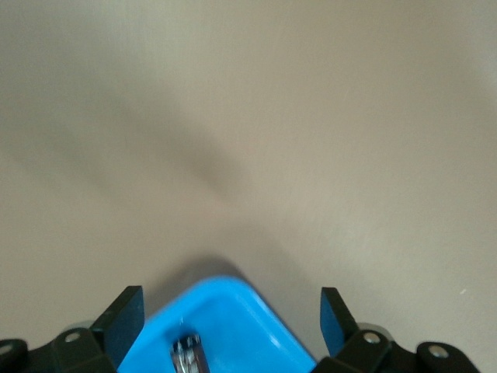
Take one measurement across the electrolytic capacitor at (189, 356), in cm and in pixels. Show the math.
Physical span ≈ 2.6 cm
Edge pixels: (173, 361), (204, 352)
Span in the image = √((204 - 173)² + (361 - 352)²) = 32 px
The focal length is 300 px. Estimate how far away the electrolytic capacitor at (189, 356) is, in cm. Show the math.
Depth = focal length × physical span / span in the image = 300 × 2.6 / 32 = 24.4 cm
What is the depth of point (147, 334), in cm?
25.0
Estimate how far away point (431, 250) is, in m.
0.291
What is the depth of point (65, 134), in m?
0.248
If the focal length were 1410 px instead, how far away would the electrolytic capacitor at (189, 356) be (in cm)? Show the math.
Depth = focal length × physical span / span in the image = 1410 × 2.6 / 32 = 114.6 cm
